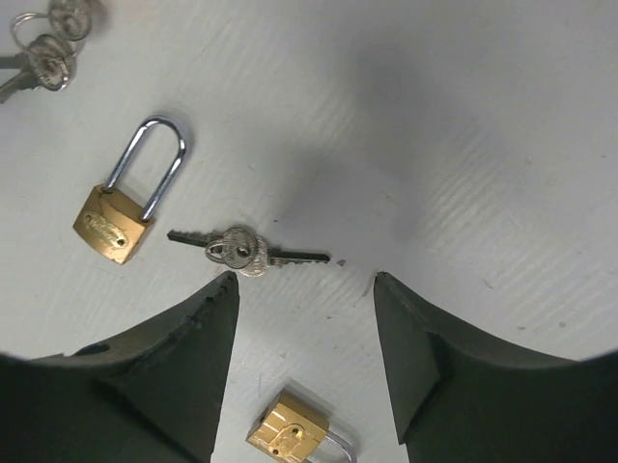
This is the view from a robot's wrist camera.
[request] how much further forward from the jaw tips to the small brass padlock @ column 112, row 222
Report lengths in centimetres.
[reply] 3.0
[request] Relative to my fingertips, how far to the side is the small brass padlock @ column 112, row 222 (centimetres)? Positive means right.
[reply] -8.9
